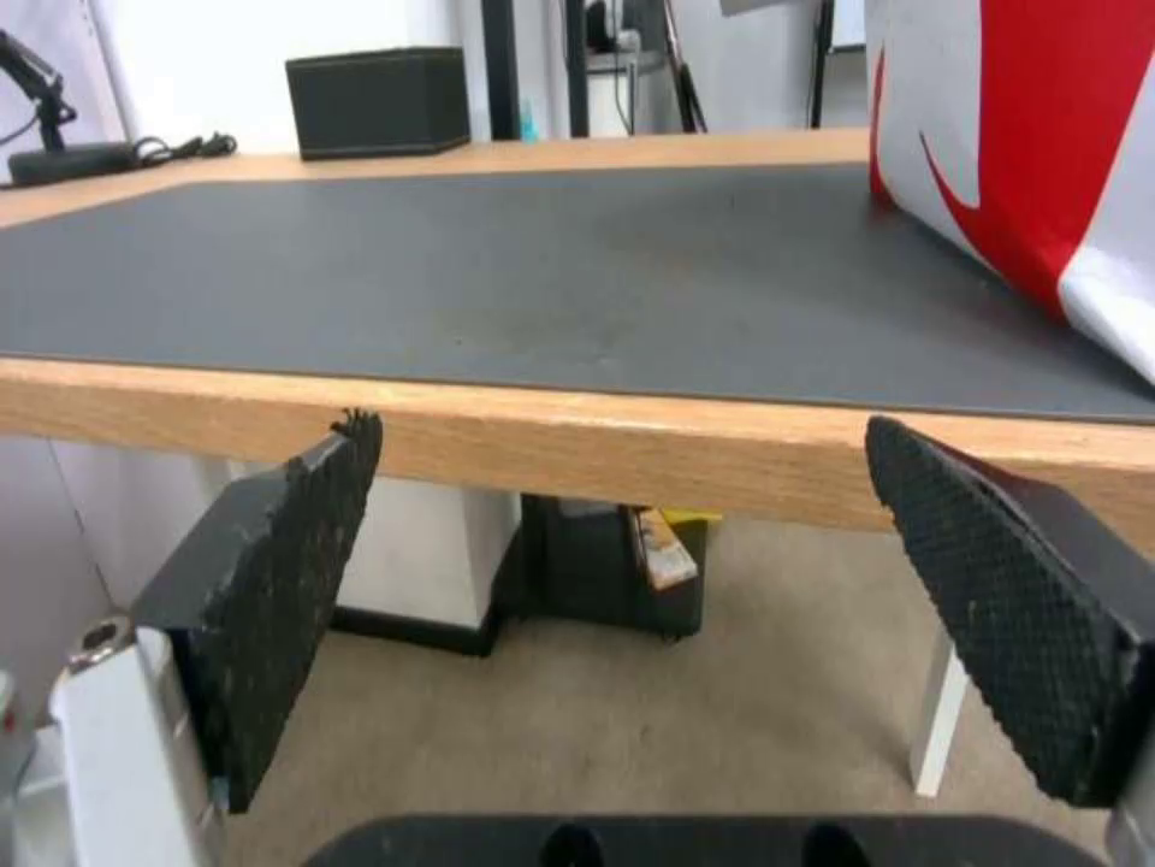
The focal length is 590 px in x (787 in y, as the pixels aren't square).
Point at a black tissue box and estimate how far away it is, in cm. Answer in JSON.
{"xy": [371, 104], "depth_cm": 74.2}
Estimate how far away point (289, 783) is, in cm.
102.1
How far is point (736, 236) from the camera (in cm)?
38.0
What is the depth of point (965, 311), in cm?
27.5
